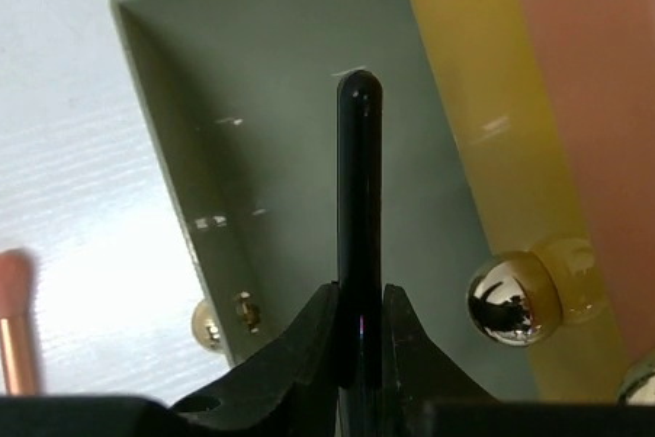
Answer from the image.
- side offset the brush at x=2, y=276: left by 17 cm
